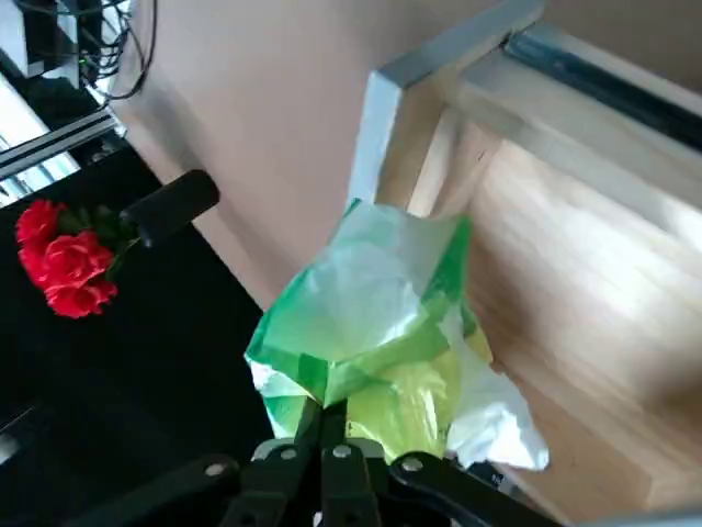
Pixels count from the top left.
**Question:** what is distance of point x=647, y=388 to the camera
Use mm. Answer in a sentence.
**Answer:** In this image, the depth of point x=647, y=388 is roughly 338 millimeters.

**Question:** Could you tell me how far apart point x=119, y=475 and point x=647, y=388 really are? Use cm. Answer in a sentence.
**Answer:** Taking depth into account, point x=119, y=475 and point x=647, y=388 are 103.5 centimeters apart.

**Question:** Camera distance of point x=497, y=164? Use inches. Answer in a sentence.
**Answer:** Point x=497, y=164 lies at roughly 11.9 inches from the camera.

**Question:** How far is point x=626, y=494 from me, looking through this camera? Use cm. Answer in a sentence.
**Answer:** Point x=626, y=494 sits 36.9 centimeters from the camera.

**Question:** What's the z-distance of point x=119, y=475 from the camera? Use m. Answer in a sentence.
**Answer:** Measured from the camera, point x=119, y=475 is 0.938 meters away.

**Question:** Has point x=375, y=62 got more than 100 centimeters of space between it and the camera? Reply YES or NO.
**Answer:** NO.

